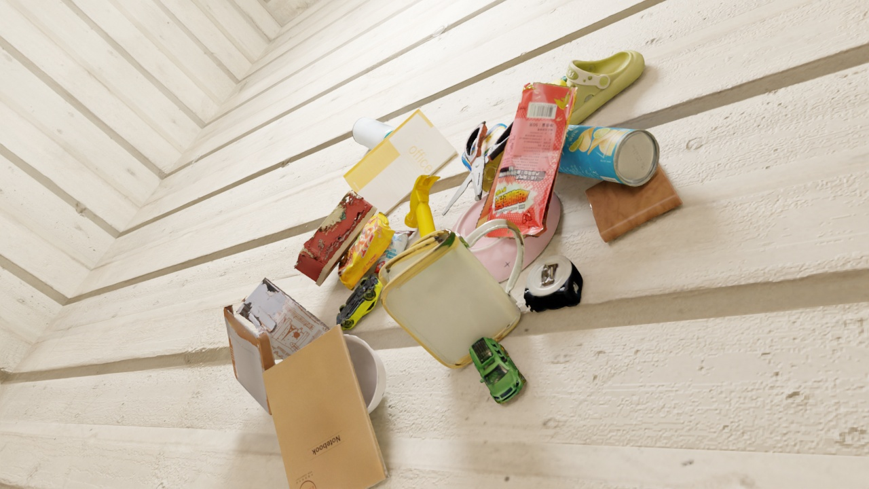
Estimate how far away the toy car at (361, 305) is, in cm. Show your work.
Edges: (376, 273), (337, 324)
True size ≈ 10.3 cm
Apparent size = √((376 - 337)² + (324 - 273)²) = 64 px
Focal length ≈ 620 px
Distance = focal length × true size / apparent size = 620 × 10.3 / 64 = 99.8 cm
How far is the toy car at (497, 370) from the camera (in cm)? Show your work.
Edges: (476, 341), (514, 396)
True size ≈ 7.9 cm
Apparent size = √((514 - 476)² + (396 - 341)²) = 67 px
Distance = focal length × true size / apparent size = 620 × 7.9 / 67 = 73.1 cm
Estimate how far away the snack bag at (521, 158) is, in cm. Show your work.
Edges: (555, 84), (520, 232)
True size ≈ 20.2 cm
Apparent size = √((555 - 520)² + (232 - 84)²) = 152 px
Distance = focal length × true size / apparent size = 620 × 20.2 / 152 = 82.4 cm
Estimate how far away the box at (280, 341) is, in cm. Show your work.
Edges: (298, 303), (238, 381)
True size ≈ 15.4 cm
Apparent size = √((298 - 238)² + (381 - 303)²) = 98 px
Distance = focal length × true size / apparent size = 620 × 15.4 / 98 = 97.4 cm
